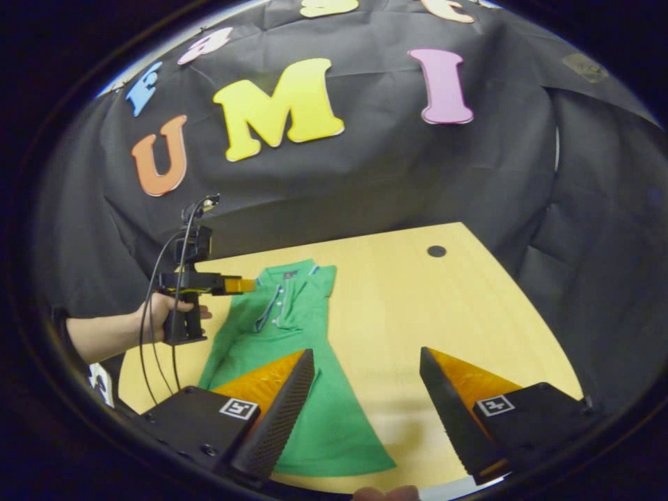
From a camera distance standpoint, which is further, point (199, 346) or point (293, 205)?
point (293, 205)

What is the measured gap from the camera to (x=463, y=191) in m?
0.58

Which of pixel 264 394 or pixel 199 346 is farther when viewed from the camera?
pixel 199 346

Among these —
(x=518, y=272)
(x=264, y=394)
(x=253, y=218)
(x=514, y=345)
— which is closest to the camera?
(x=264, y=394)

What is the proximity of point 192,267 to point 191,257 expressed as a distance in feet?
0.09

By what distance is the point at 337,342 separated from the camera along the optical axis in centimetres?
39.1

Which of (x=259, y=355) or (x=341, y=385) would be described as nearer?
(x=341, y=385)

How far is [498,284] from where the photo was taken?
1.325 ft

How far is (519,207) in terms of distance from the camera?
569 mm

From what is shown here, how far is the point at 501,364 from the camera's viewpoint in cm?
24.8

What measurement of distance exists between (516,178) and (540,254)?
361 millimetres

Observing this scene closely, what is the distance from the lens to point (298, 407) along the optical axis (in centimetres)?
9.7

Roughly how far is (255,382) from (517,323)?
0.46m

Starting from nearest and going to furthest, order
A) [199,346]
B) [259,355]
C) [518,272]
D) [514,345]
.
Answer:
[514,345] → [259,355] → [199,346] → [518,272]

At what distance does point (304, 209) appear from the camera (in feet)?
2.13

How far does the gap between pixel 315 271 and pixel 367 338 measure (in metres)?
0.26

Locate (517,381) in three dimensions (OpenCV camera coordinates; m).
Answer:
(0.293, 0.249, 0.207)

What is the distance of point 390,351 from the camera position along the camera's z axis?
0.35 metres

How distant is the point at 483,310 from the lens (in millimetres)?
361

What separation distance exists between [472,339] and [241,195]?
2.352 feet

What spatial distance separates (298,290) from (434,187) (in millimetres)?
504

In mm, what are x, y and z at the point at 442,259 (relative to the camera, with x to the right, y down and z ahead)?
(281, 25, 531)

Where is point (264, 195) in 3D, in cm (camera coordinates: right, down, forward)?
(-20.7, -18.1, 61.9)
